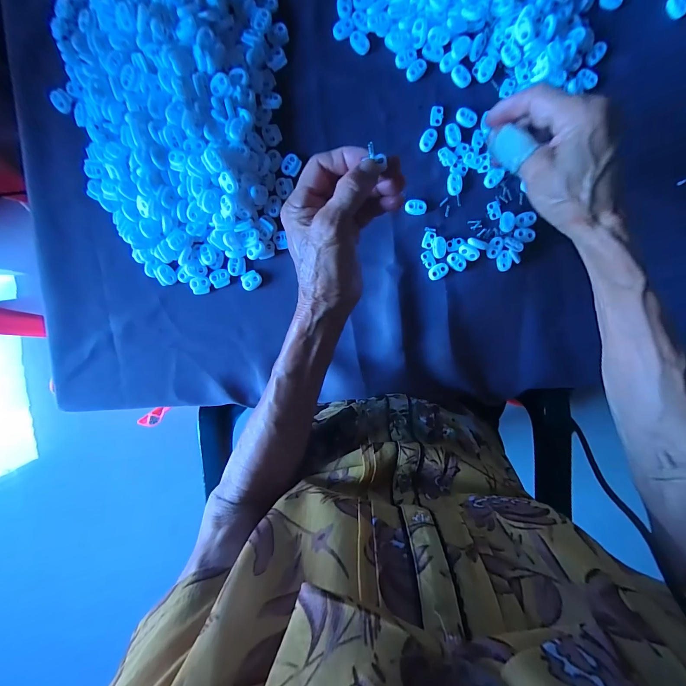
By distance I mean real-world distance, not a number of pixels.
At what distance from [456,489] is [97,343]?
409mm

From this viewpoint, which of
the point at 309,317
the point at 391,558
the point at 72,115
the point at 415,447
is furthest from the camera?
the point at 72,115

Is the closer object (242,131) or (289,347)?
(289,347)

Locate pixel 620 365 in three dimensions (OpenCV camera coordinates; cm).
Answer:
(22.6, 1.9, 26.3)

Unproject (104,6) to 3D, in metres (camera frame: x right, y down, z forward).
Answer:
(-0.226, -0.319, 0.306)

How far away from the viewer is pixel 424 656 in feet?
0.46

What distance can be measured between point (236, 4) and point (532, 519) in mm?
525

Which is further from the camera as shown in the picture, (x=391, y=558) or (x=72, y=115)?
(x=72, y=115)

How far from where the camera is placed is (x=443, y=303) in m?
0.36

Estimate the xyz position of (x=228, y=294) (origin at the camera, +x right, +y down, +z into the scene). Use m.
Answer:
(-0.128, -0.054, 0.360)

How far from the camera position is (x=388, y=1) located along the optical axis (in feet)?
1.04

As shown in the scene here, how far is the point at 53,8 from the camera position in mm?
319

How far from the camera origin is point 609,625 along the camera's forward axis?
0.16 meters

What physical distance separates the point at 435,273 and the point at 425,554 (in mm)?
264

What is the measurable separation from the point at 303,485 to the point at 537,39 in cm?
47.8

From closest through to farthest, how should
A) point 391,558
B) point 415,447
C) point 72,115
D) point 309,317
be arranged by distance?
1. point 391,558
2. point 309,317
3. point 415,447
4. point 72,115

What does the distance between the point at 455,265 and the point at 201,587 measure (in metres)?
0.35

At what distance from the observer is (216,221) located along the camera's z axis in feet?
1.08

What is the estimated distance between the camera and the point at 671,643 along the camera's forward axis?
0.553 feet

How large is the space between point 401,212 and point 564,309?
208mm

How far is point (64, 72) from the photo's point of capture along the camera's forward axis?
330 mm

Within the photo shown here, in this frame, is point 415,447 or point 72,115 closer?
point 415,447

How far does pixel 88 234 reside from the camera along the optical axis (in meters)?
0.35
